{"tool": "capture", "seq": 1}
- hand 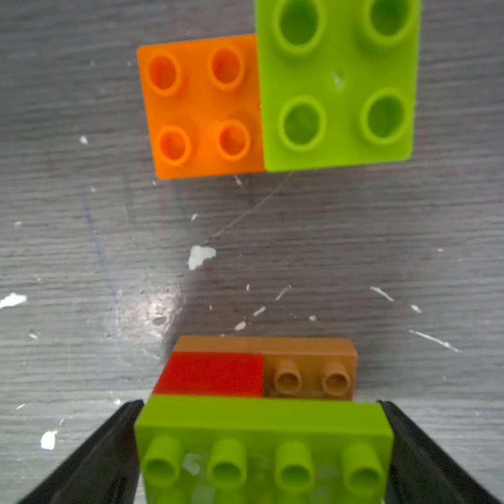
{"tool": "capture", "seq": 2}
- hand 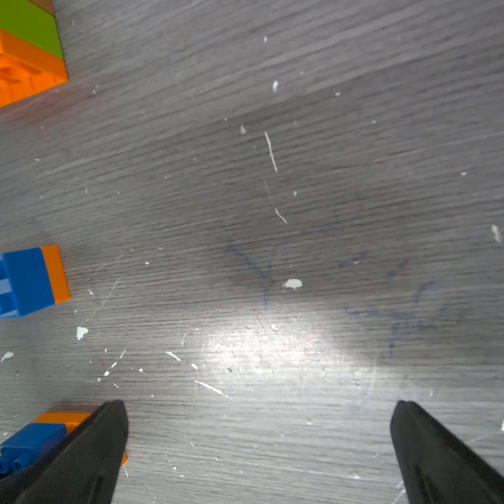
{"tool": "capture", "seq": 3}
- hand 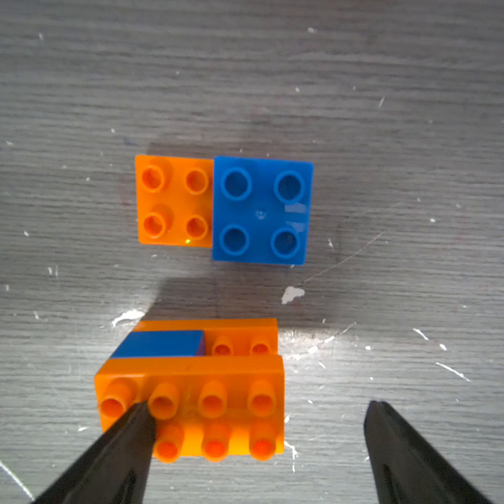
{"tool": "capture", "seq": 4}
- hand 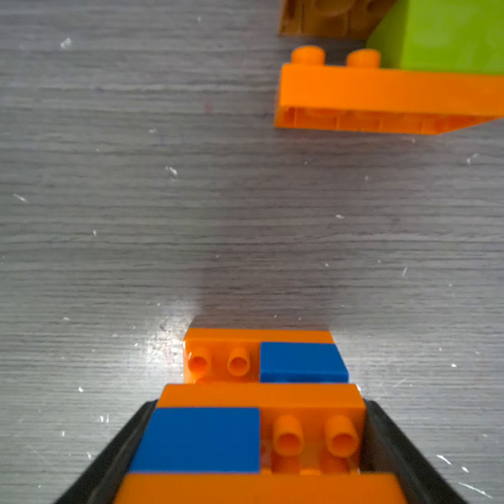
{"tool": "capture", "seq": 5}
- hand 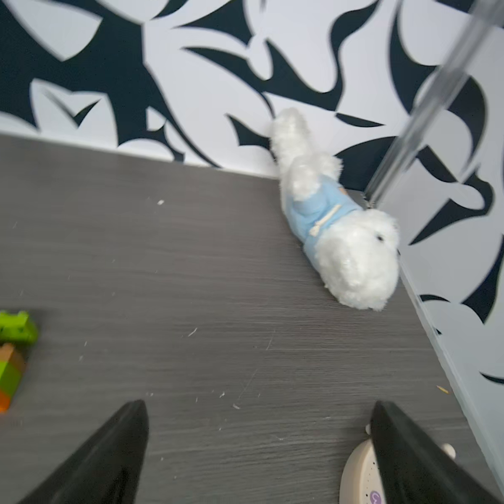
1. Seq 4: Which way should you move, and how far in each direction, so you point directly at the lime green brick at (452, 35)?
Right by 4.7 centimeters; up by 10.2 centimeters.
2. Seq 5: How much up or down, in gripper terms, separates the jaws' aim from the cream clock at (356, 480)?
Down by 18.1 centimeters.
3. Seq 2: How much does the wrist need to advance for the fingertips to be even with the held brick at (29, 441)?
Approx. 3.9 centimeters.
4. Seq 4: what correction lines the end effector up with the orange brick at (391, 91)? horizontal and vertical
Right by 3.3 centimeters; up by 9.0 centimeters.
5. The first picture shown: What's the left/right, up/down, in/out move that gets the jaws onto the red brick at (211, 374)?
Left by 1.8 centimeters; up by 1.9 centimeters; back by 0.1 centimeters.
